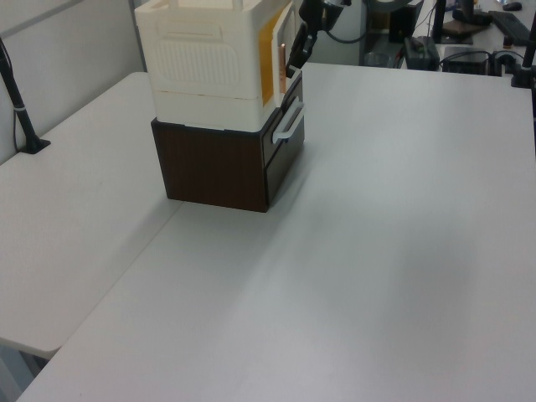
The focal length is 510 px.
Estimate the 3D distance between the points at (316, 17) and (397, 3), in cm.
18.4
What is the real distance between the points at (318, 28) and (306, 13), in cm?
3.7
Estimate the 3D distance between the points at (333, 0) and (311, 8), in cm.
4.8
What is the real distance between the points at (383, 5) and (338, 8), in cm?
15.9
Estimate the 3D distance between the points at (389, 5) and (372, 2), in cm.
2.8
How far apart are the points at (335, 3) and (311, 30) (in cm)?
6.8
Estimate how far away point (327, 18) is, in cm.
96.2
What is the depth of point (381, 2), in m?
0.822
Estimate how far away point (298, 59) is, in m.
1.026
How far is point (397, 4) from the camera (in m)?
0.825
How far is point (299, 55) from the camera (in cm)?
99.8
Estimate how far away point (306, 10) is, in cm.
96.7
